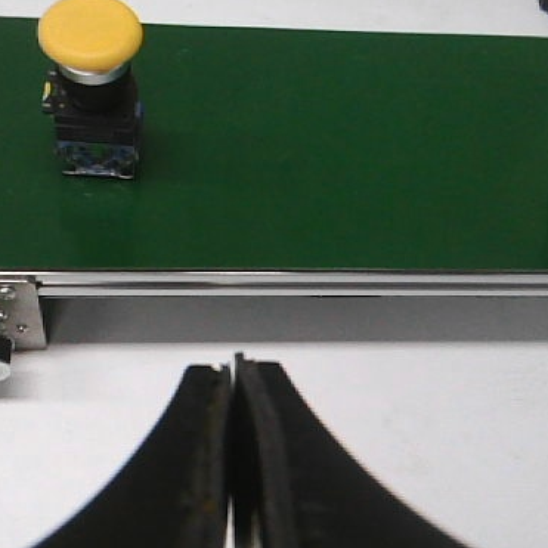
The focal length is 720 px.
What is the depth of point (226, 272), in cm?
30.4
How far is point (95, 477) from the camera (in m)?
0.321
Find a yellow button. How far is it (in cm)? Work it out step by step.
Pixel: (87, 33)
Opposite edges: (39, 32), (142, 32)
Apparent size = 142 - 39 = 103 px
Physical size ~ 3.7 cm
Depth = focal length * physical size / apparent size = 720 * 3.7 / 103 = 25.9 cm
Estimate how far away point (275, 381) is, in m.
0.111
